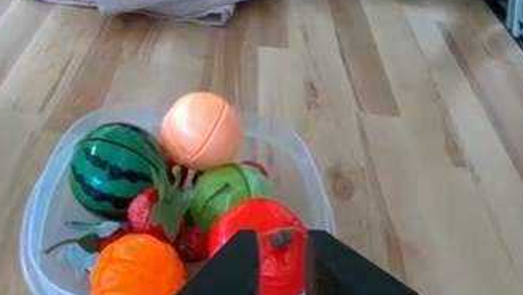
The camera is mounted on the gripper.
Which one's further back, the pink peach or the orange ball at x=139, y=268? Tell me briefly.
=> The pink peach.
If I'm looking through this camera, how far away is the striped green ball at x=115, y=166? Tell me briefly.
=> About 305 mm from the camera.
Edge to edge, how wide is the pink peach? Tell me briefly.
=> I'd put it at 52 mm.
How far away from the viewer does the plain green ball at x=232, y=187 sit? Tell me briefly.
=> The depth is 297 mm.
